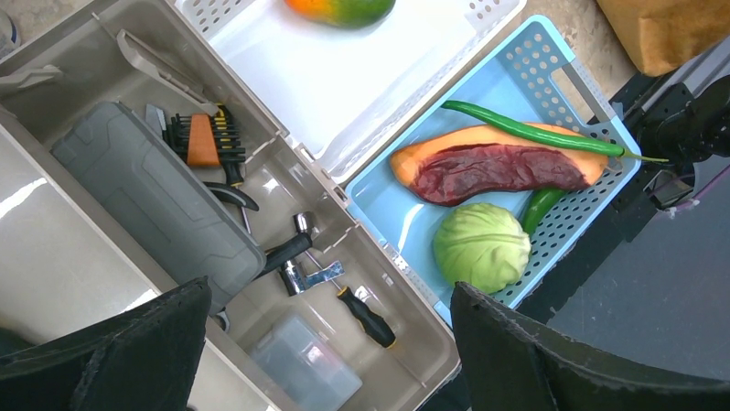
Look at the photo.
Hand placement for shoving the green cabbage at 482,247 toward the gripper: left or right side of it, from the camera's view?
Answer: right
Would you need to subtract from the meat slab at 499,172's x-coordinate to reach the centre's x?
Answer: yes
